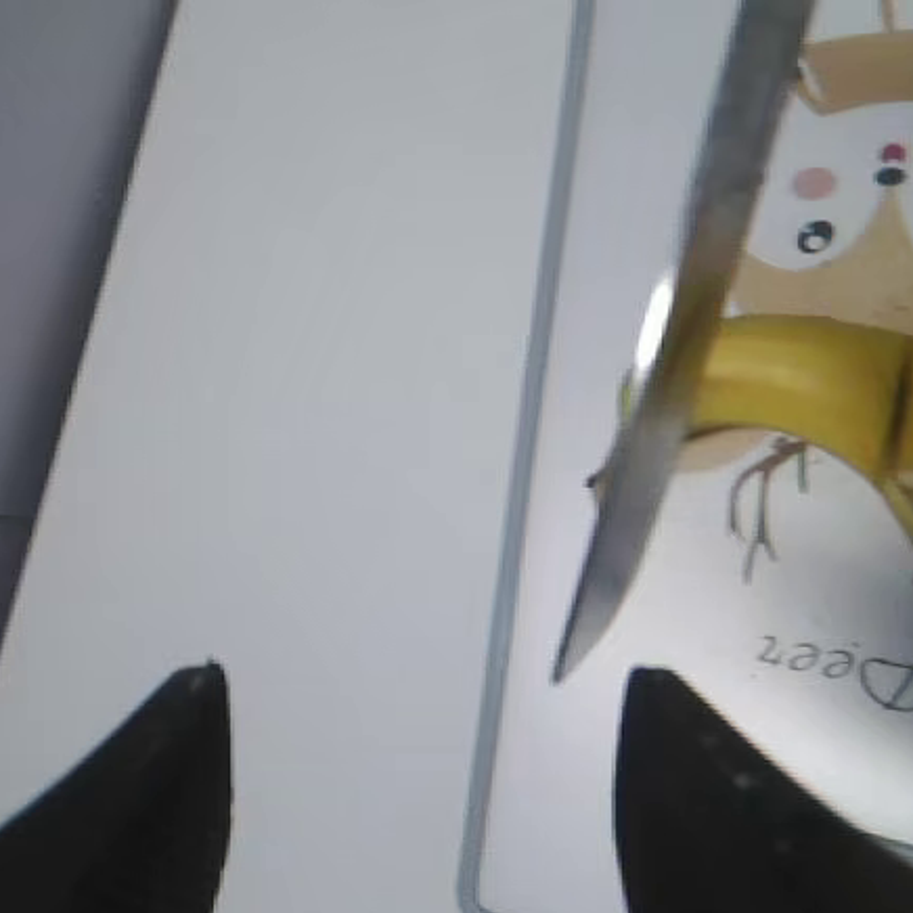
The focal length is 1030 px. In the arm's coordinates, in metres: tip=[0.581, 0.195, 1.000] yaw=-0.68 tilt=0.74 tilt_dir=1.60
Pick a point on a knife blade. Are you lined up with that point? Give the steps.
Knife blade: at (679, 357)
Spot straight below the gripper: (803, 701)
Gap right in the image: about -0.023 m
Gap up in the image: about 0.103 m
Image right, in the arm's axes = (cos(yaw), sin(yaw)) = (cos(-0.68), sin(-0.68)) = (0.778, -0.629)
Image up, in the arm's axes = (-sin(yaw), cos(yaw)) = (0.629, 0.778)
Move = gap right * image right + gap up * image up = -0.023 * (0.778, -0.629) + 0.103 * (0.629, 0.778) = (0.047, 0.095) m
Goal = tip + move = (0.581, 0.195) + (0.047, 0.095) = (0.628, 0.290) m
Length of the move = sqrt(0.047^2 + 0.095^2) = 0.106 m
Lined up (within 0.02 m)? 0.106 >= 0.02, so no
